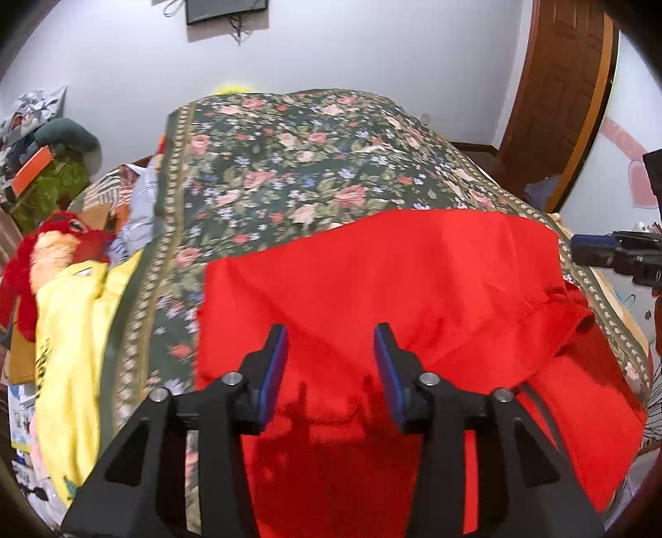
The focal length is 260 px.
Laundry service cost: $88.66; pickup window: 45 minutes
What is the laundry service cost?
The laundry service cost is $88.66.
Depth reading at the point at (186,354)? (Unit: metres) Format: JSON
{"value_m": 0.213}
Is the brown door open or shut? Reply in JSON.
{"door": "open"}
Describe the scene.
A bed with a dark green floral cover has a large piece of red fabric spread across it, with black gripper fingers in front. Clothes and other items are piled along the left side. A pale wall and a brown door are in the background.
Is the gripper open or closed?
The gripper is open.
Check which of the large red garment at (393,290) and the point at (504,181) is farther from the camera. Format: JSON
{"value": "point at (504,181)"}
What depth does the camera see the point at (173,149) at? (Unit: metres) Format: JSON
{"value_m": 0.404}
